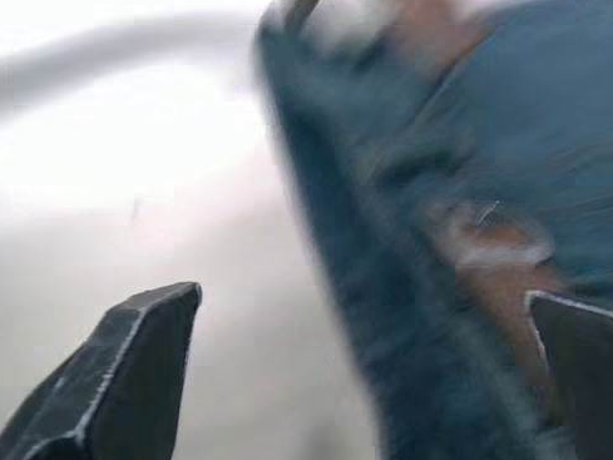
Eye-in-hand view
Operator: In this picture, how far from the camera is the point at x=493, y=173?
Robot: That's 22.2 cm.
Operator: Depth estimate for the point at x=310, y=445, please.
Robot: Roughly 16.2 cm from the viewpoint.
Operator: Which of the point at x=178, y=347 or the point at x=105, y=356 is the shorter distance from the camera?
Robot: That would be the point at x=105, y=356.
